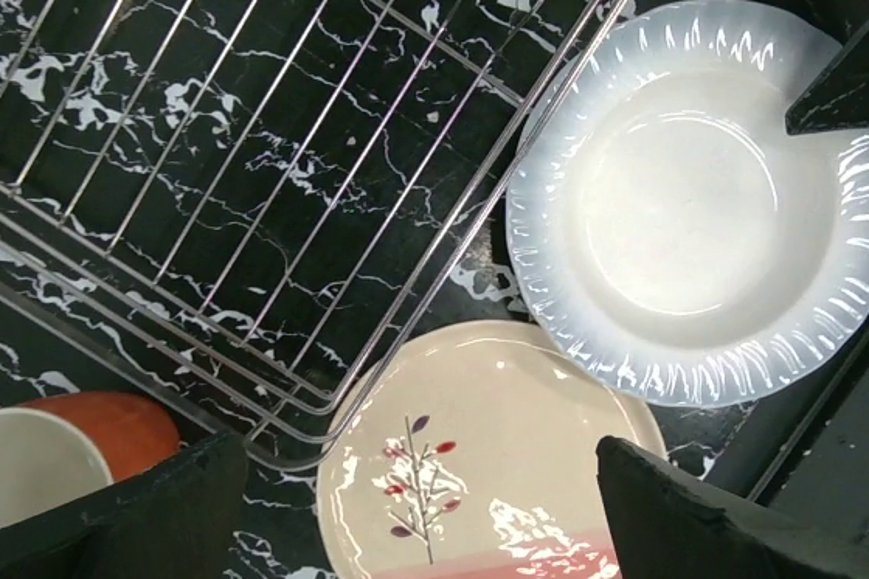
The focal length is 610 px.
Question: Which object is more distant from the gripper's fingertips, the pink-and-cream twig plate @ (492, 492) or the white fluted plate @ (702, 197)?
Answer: The white fluted plate

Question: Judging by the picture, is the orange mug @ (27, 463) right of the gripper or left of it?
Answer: Left

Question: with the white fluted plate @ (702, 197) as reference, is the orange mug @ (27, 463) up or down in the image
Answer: Down

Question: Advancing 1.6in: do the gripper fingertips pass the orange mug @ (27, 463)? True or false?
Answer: False

